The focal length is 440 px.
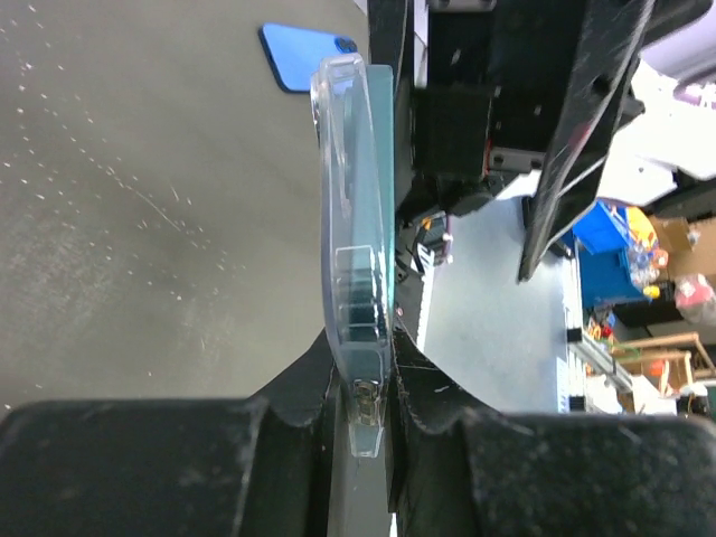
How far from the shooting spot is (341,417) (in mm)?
100

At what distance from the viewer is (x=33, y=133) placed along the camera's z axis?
10.54 inches

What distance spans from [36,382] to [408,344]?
0.235 m

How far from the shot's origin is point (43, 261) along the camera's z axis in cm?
25.5

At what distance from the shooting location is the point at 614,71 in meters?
0.165

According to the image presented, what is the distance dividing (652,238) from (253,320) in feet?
10.072

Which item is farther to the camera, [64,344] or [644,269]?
[644,269]

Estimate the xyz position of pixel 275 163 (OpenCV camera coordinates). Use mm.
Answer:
(-81, -97, 403)

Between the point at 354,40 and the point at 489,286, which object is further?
the point at 489,286

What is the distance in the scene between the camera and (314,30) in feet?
1.605

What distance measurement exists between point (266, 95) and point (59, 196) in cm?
21.2

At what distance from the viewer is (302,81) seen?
44.9cm

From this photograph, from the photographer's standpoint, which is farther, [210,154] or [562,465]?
[210,154]

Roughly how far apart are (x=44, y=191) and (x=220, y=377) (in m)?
0.164

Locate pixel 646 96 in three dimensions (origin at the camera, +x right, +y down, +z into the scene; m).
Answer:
(0.221, -0.135, 0.338)

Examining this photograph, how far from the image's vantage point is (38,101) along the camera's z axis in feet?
0.899

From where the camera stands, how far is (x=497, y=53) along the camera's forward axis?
202 millimetres

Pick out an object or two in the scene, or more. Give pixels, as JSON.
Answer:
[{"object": "clear phone case", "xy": [339, 168]}]
